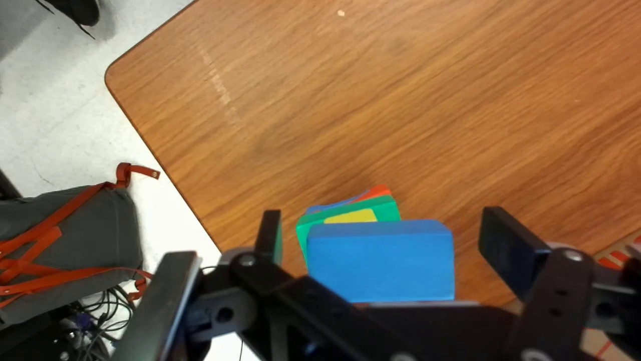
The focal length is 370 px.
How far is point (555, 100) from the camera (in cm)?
27.8
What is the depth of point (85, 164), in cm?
103.9
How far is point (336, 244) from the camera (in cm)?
14.5
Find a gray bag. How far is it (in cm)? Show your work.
Position in the image: (100, 231)
Endpoints: (61, 190), (92, 293)
Size in the image = √((92 - 61)² + (293 - 190)²) = 108 px
Physical size ≈ 27.5 cm
Depth = focal length · physical size / size in the image = 370 · 27.5 / 108 = 94.2 cm
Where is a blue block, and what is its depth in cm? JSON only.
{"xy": [381, 265], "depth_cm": 14.3}
